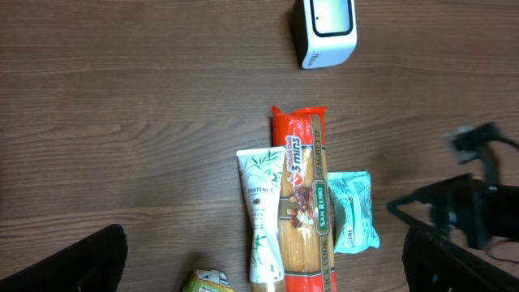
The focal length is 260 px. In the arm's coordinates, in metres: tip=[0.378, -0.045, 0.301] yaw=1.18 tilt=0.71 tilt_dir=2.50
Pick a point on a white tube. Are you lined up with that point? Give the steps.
White tube: at (261, 206)
Spot straight below the gripper: (214, 214)
Offset right in the image ~ 0.059 m
Offset up in the image ~ 0.014 m
Image right, in the arm's axes = (cos(yaw), sin(yaw)) = (cos(1.18), sin(1.18)) = (0.381, 0.925)
Image up, in the arm's axes = (-sin(yaw), cos(yaw)) = (-0.925, 0.381)
Move = offset right * image right + offset up * image up = 0.059 * (0.381, 0.925) + 0.014 * (-0.925, 0.381) = (0.010, 0.060) m
New position = tip + move = (0.378, -0.045) + (0.010, 0.060) = (0.388, 0.015) m
Length of the move = sqrt(0.010**2 + 0.060**2) = 0.061 m
Lined up (within 0.02 m)? 0.061 >= 0.02, so no
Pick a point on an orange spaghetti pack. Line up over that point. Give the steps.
Orange spaghetti pack: at (302, 202)
Spot straight below the gripper: (214, 214)
Offset right in the image ~ 0.123 m
Offset up in the image ~ 0.019 m
Image right, in the arm's axes = (cos(yaw), sin(yaw)) = (cos(1.18), sin(1.18)) = (0.381, 0.925)
Image up, in the arm's axes = (-sin(yaw), cos(yaw)) = (-0.925, 0.381)
Move = offset right * image right + offset up * image up = 0.123 * (0.381, 0.925) + 0.019 * (-0.925, 0.381) = (0.029, 0.121) m
New position = tip + move = (0.378, -0.045) + (0.029, 0.121) = (0.407, 0.076) m
Length of the move = sqrt(0.029**2 + 0.121**2) = 0.124 m
Lined up already (within 0.02 m)? 0.124 >= 0.02, so no
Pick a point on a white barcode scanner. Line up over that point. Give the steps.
White barcode scanner: at (325, 30)
Spot straight below the gripper: (214, 214)
Offset right in the image ~ 0.156 m
Offset up in the image ~ 0.286 m
Image right, in the arm's axes = (cos(yaw), sin(yaw)) = (cos(1.18), sin(1.18)) = (0.381, 0.925)
Image up, in the arm's axes = (-sin(yaw), cos(yaw)) = (-0.925, 0.381)
Move = offset right * image right + offset up * image up = 0.156 * (0.381, 0.925) + 0.286 * (-0.925, 0.381) = (-0.205, 0.253) m
New position = tip + move = (0.378, -0.045) + (-0.205, 0.253) = (0.173, 0.208) m
Length of the move = sqrt((-0.205)**2 + 0.253**2) = 0.326 m
Lined up already (within 0.02 m)? 0.326 >= 0.02, so no
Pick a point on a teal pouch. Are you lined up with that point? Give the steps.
Teal pouch: at (353, 212)
Spot straight below the gripper: (214, 214)
Offset right in the image ~ 0.208 m
Offset up in the image ~ 0.006 m
Image right, in the arm's axes = (cos(yaw), sin(yaw)) = (cos(1.18), sin(1.18)) = (0.381, 0.925)
Image up, in the arm's axes = (-sin(yaw), cos(yaw)) = (-0.925, 0.381)
Move = offset right * image right + offset up * image up = 0.208 * (0.381, 0.925) + 0.006 * (-0.925, 0.381) = (0.074, 0.195) m
New position = tip + move = (0.378, -0.045) + (0.074, 0.195) = (0.452, 0.150) m
Length of the move = sqrt(0.074**2 + 0.195**2) = 0.209 m
Lined up (within 0.02 m)? 0.209 >= 0.02, so no
